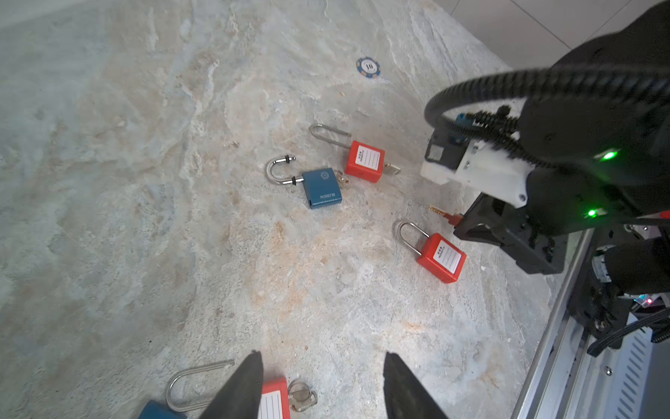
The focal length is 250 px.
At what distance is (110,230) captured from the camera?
0.801 ft

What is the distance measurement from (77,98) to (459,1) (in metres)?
0.709

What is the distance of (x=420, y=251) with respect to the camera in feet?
1.066

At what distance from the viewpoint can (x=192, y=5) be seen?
15.09 inches

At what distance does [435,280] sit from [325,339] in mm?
154

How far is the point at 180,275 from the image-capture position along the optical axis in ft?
0.806

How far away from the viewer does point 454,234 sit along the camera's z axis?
325 mm

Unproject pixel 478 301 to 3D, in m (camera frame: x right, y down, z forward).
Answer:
(0.179, 0.109, 0.319)

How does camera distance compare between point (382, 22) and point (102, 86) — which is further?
point (382, 22)

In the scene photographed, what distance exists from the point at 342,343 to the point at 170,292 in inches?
7.12

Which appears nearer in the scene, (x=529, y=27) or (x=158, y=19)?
(x=158, y=19)

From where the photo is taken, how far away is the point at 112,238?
242mm

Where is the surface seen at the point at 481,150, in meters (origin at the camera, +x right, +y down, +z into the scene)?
(0.124, -0.046, 0.222)

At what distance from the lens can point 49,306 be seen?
0.209 metres

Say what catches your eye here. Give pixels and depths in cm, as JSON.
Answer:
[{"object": "neighbour padlock", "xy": [364, 160], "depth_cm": 33.0}]

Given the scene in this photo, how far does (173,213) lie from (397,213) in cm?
26.8

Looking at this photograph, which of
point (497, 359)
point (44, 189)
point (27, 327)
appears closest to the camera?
point (27, 327)

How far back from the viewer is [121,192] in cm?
26.1
